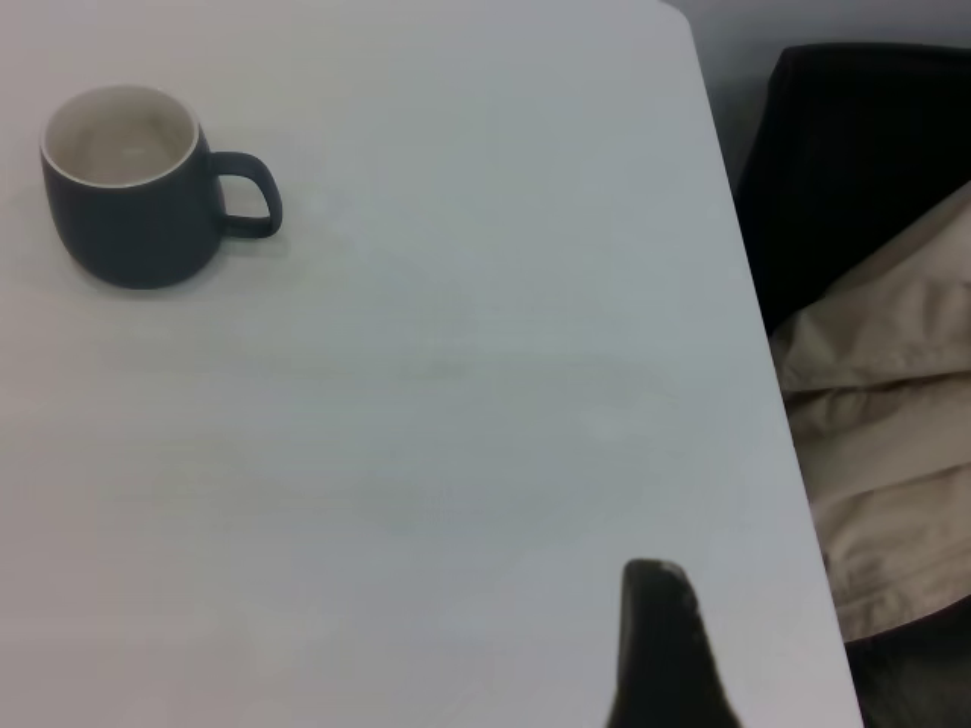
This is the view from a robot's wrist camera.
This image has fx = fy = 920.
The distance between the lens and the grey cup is 48.3cm.
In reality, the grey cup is 9.8cm wide.
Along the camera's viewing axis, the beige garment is 65.8cm out.
